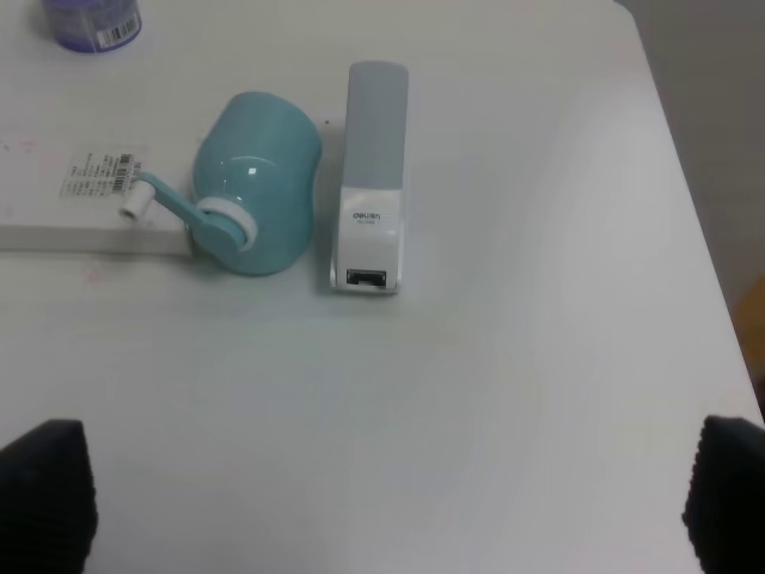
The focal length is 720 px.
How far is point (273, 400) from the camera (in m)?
0.40
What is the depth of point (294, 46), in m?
0.58
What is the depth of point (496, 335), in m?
0.43
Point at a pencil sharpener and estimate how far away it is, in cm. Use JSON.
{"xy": [257, 182], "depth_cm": 38.7}
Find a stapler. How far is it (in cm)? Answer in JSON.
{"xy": [372, 176], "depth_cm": 40.8}
